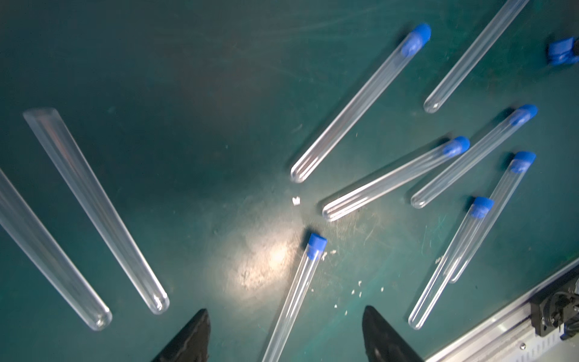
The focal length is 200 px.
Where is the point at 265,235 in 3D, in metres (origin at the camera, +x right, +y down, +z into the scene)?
(-0.019, 0.039, 0.180)

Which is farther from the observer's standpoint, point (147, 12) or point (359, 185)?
point (359, 185)

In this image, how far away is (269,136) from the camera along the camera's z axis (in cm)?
16.4

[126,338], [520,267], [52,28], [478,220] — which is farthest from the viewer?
[520,267]

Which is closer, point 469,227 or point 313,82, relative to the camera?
point 313,82

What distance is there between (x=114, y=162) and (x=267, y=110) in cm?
11.5

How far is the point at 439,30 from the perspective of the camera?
0.181 m

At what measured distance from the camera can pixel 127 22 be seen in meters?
0.130

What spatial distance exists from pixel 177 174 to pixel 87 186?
2.30 inches

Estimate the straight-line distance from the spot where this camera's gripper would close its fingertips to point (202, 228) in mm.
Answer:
101

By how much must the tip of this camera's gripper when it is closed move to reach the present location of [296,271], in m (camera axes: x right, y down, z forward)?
(0.009, 0.025, 0.099)

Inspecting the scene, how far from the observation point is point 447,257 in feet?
0.780

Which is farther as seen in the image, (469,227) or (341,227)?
(469,227)

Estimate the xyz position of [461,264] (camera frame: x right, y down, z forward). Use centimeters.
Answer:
(21.3, 8.7, 24.5)

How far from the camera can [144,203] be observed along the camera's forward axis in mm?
152

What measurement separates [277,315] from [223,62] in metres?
0.212

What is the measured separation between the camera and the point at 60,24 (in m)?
0.123

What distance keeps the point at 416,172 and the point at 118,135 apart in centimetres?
25.6

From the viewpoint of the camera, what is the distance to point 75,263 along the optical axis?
149 millimetres

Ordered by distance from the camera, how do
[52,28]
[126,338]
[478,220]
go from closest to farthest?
1. [52,28]
2. [126,338]
3. [478,220]

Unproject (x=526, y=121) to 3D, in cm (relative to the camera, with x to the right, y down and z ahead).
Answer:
(25.8, -6.8, 21.8)

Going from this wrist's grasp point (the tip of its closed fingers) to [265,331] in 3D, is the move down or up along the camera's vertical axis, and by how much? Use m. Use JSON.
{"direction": "down", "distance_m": 0.081}

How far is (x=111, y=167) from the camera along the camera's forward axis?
0.468 ft

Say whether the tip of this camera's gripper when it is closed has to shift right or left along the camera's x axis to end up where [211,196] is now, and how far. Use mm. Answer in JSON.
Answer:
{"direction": "left", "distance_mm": 61}

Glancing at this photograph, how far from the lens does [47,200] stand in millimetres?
138

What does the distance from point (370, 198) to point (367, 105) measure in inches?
3.19

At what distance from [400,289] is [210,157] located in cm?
24.2
